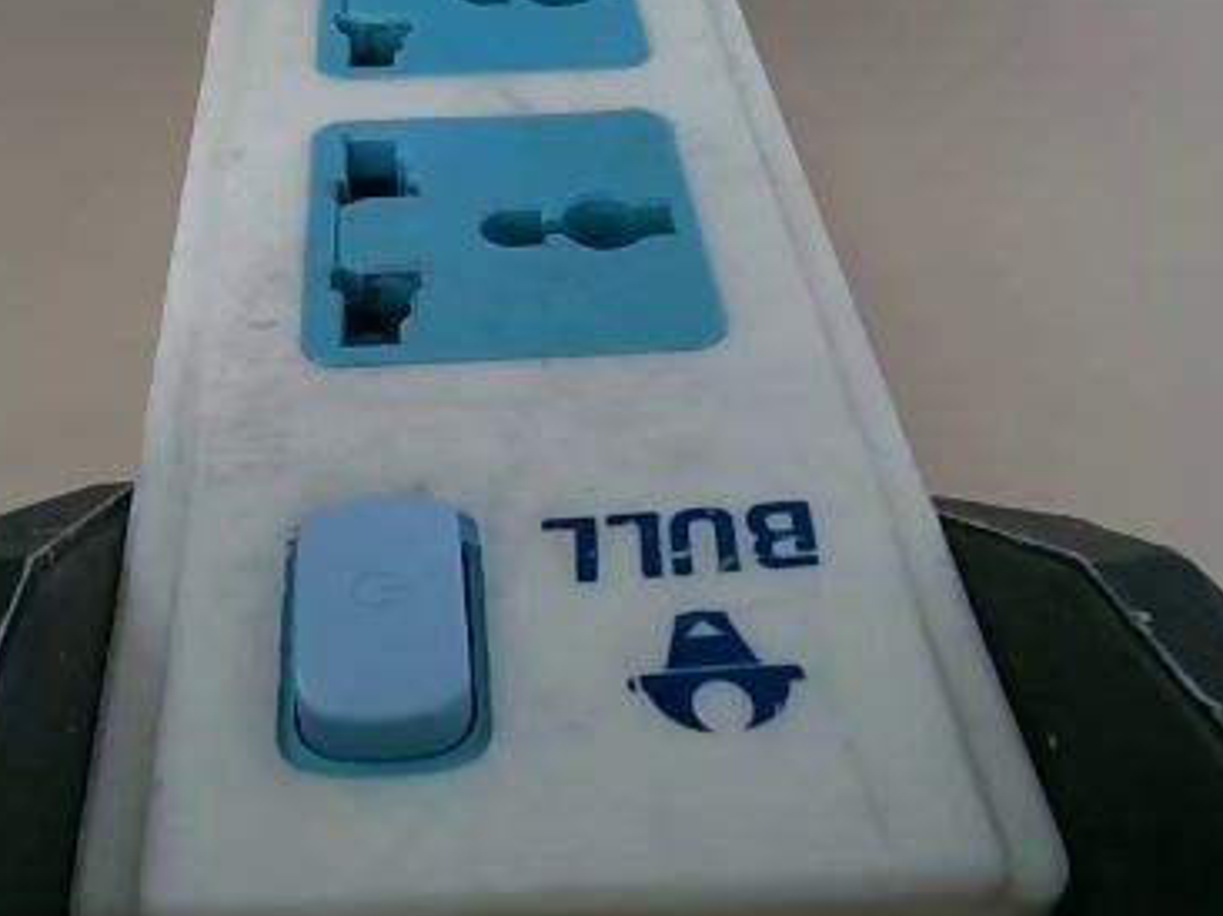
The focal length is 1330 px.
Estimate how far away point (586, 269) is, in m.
0.103
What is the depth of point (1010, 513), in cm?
8.6
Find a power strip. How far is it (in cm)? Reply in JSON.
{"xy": [563, 747], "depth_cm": 7.4}
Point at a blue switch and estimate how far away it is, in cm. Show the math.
Pixel: (385, 653)
Endpoints: (385, 499), (385, 770)
Apparent size = 770 − 499 = 271 px
Real size ≈ 1.7 cm
Distance = focal length × real size / apparent size = 1330 × 1.7 / 271 = 8.3 cm
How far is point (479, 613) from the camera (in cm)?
8.0
